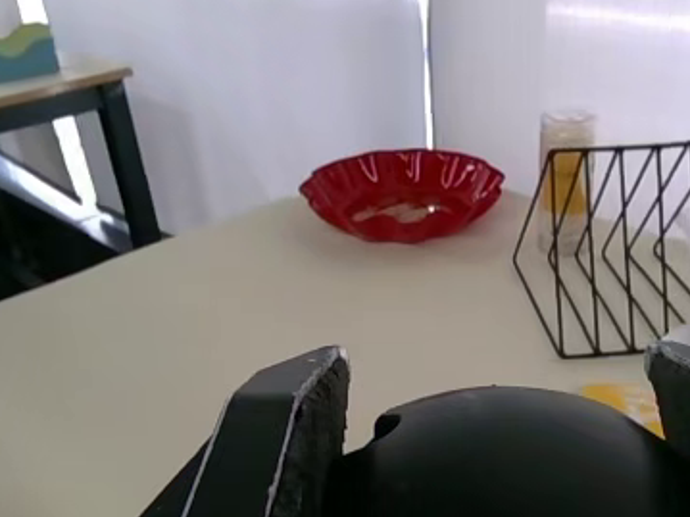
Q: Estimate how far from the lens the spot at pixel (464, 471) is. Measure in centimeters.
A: 7.3 cm.
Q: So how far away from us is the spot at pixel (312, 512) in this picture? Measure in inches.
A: About 3.0 in.
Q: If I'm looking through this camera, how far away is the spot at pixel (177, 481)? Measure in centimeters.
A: Looks like 6.9 cm.
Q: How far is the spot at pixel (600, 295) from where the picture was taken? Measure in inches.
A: Estimated at 27.4 in.
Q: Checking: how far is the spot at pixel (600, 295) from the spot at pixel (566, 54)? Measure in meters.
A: Roughly 0.357 m.
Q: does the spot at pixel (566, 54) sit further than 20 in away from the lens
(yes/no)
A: Yes.
